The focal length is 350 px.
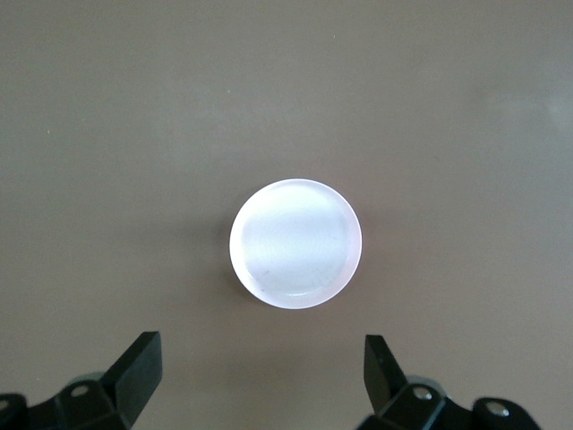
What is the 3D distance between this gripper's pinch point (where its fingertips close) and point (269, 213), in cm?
33.2

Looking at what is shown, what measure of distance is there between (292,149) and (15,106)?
0.36 m

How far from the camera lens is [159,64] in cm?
45.1

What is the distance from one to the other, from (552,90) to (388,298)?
1.286 ft

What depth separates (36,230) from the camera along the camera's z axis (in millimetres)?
465

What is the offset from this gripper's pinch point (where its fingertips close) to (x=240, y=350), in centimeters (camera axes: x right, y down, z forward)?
(-6.1, 14.1, 35.2)

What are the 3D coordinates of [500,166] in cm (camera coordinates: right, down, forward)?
(31.7, -7.5, 51.4)

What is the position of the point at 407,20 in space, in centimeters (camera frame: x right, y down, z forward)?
(16.4, -27.0, 47.2)

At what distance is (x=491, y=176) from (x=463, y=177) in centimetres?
4.6

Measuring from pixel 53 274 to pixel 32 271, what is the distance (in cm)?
2.7

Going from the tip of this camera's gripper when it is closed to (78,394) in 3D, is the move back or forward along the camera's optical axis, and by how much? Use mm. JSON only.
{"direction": "back", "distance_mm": 61}

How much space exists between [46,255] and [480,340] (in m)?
0.66

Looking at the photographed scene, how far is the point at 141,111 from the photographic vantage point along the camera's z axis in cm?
45.7

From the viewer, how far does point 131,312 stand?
0.49 metres

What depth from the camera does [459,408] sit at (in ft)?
0.35

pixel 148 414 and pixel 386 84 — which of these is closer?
pixel 386 84

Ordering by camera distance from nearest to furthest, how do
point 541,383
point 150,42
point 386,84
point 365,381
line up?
point 365,381 → point 150,42 → point 386,84 → point 541,383

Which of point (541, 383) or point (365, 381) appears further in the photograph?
point (541, 383)

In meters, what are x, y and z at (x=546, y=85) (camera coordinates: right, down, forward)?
(0.378, -0.192, 0.503)

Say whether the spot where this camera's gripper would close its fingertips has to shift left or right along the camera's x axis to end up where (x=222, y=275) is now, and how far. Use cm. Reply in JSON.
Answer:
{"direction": "left", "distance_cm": 8.4}

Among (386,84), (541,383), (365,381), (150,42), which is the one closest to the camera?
(365,381)

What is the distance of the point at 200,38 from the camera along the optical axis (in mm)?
451

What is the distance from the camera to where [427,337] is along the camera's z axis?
0.54m

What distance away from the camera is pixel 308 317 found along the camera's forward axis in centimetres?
51.9

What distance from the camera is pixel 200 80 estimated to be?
45.8 cm

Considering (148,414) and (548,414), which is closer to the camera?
(148,414)

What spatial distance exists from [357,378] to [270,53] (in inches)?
19.56
